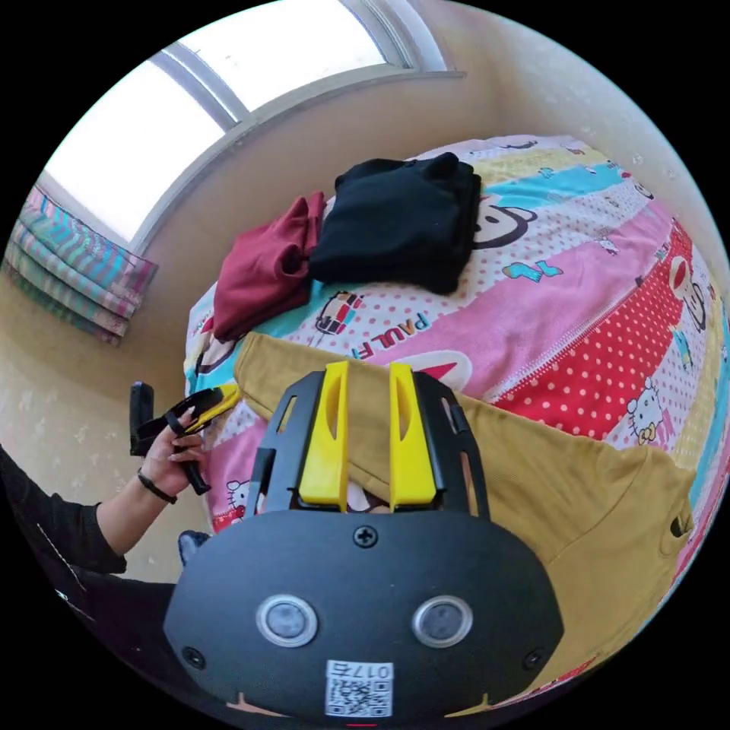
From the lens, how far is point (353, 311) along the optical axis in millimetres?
328

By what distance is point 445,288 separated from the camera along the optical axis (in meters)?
0.282

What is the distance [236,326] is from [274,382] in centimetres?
20.3

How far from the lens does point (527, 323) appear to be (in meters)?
0.222

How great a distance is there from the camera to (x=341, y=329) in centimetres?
32.9

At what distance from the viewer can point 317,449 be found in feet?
0.239

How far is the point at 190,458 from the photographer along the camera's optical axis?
0.282 metres

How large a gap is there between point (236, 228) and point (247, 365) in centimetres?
83.7

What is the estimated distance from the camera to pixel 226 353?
43.0 cm

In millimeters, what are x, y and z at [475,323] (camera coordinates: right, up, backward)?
(143, 65, -252)

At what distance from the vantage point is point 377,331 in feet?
0.992

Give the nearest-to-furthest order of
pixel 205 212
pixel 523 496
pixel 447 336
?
pixel 523 496
pixel 447 336
pixel 205 212

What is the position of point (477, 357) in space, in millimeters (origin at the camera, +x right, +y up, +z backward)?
(135, 20, -239)

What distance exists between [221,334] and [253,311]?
5.00 inches

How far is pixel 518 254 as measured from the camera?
0.252m

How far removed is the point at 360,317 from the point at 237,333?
0.300 m

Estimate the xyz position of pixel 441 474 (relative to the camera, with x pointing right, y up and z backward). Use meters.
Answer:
(0.025, -0.034, -0.065)

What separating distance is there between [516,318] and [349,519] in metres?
0.290

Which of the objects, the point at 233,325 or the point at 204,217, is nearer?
the point at 233,325

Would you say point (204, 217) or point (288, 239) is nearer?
point (288, 239)

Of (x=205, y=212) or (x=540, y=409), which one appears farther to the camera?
(x=205, y=212)

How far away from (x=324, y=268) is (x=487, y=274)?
0.265m

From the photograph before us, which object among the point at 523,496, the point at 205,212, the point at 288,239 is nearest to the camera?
the point at 523,496
